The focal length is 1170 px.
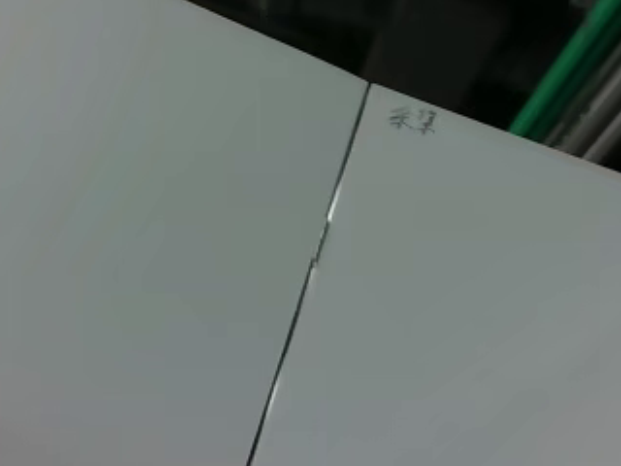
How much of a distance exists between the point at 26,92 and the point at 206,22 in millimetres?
164

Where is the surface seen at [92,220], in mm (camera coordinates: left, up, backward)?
(169, 10, -908)

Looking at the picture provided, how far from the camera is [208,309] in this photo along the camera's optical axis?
2.976ft

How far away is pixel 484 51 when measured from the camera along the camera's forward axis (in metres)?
2.668

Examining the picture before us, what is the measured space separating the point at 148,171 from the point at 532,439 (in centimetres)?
37.0

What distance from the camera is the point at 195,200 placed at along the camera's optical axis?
93.2cm

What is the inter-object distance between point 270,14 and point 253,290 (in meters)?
2.020

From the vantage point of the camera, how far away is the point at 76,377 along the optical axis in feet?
2.843

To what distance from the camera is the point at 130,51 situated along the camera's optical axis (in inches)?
37.85

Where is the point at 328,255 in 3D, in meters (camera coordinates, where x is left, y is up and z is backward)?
(-0.015, -0.018, -0.944)

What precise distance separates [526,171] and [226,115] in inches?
10.32

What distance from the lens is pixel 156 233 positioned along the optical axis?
0.916 m

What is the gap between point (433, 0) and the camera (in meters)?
2.618

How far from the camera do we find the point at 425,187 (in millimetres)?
983

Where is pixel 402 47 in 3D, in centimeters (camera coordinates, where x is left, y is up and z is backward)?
(-21.6, 43.5, -276.2)

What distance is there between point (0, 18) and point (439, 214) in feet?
1.275

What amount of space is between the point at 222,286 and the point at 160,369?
8.2cm

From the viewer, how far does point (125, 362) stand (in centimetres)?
87.9
